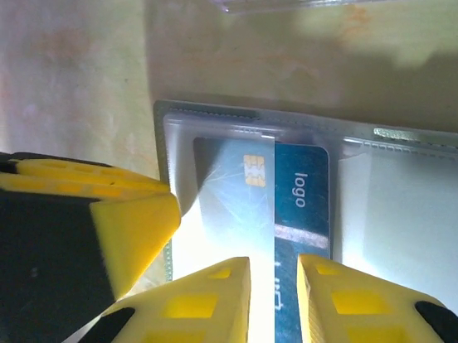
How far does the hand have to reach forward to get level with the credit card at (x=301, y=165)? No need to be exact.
2 cm

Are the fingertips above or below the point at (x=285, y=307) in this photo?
above

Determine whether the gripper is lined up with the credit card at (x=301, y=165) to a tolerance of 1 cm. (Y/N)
N

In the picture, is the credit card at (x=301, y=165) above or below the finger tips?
above

